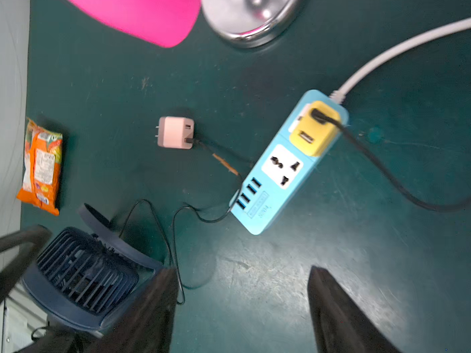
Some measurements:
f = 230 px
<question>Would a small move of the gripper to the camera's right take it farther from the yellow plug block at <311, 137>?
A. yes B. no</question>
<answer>B</answer>
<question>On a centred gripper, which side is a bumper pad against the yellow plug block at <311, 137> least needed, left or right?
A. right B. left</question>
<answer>B</answer>
